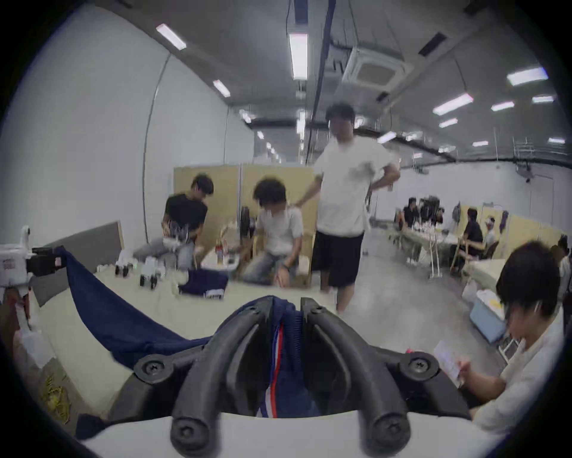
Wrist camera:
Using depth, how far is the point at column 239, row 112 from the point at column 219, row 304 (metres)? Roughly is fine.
7.3 m
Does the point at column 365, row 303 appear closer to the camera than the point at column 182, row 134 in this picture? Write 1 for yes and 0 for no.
1
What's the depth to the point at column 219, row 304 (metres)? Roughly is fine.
0.9 m
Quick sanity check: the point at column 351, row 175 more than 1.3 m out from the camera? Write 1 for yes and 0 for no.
0
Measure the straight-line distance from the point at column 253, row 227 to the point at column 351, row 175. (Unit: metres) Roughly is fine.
1.3 m
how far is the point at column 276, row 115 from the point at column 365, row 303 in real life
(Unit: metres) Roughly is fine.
6.9 m
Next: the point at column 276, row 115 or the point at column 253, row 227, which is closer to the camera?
The point at column 253, row 227
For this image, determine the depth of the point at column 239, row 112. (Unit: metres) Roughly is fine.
5.7 m
